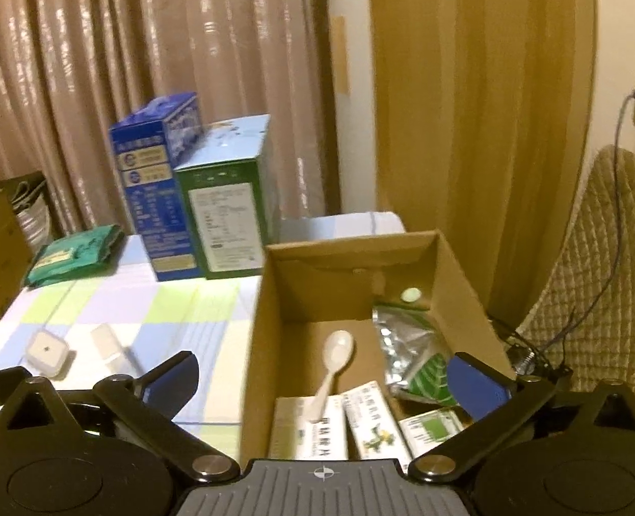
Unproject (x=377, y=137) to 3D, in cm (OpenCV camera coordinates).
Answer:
(11.1, -22.4, 68.2)

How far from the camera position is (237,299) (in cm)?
58.2

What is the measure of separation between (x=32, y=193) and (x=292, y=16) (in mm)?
1289

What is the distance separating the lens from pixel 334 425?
348 millimetres

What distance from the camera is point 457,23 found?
22.07 inches

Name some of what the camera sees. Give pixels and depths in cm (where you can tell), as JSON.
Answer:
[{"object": "small white square case", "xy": [48, 351], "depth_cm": 45.2}, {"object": "green carton", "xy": [228, 207], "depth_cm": 55.3}, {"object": "green packet", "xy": [75, 253], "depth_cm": 64.8}, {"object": "cardboard box", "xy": [263, 345]}, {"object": "padded chair", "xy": [630, 278], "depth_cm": 52.1}, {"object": "tall blue carton", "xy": [156, 187], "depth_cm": 53.6}]

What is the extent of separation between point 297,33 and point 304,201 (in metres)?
0.700

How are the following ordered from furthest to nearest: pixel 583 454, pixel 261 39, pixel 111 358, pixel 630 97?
pixel 261 39 → pixel 630 97 → pixel 111 358 → pixel 583 454

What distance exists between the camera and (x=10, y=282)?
1113mm

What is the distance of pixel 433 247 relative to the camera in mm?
455

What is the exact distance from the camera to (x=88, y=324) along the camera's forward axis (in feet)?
1.811

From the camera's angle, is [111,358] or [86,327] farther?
[86,327]

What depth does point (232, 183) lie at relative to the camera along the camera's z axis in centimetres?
53.1

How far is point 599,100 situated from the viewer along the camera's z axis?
608 millimetres

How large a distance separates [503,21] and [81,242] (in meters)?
0.933

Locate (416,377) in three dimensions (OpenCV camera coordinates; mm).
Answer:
(100, 121, 366)

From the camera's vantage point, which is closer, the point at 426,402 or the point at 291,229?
the point at 426,402

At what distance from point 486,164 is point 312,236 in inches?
15.35
